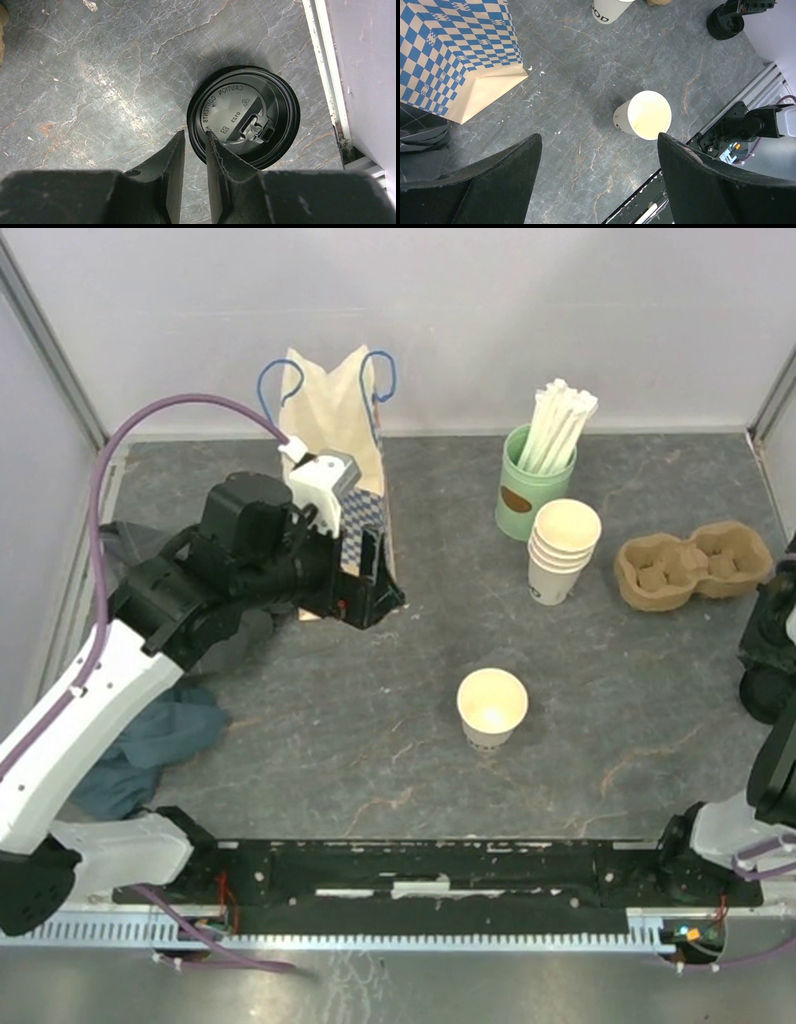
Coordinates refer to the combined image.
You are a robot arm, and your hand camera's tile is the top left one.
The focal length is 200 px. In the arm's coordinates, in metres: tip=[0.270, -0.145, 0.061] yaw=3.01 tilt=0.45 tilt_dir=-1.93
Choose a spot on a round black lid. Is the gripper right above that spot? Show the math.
Round black lid: pixel (245, 117)
Where the gripper would land: (192, 120)
Error right in the image ≈ 0.048 m
Error up in the image ≈ -0.001 m
Image right, in the arm's axes = (cos(yaw), sin(yaw)) = (cos(3.01), sin(3.01)) = (-0.991, 0.131)
Image up, in the arm's axes = (-sin(yaw), cos(yaw)) = (-0.131, -0.991)
Move = error right × image right + error up × image up = 0.048 × (-0.991, 0.131) + (-0.001) × (-0.131, -0.991) = (-0.047, 0.007) m
New position = tip + move = (0.270, -0.145) + (-0.047, 0.007) = (0.223, -0.138) m
Distance to move = √((-0.047)² + 0.007²) = 0.048 m
Lined up (within 0.02 m)? 0.048 ≥ 0.02, so no
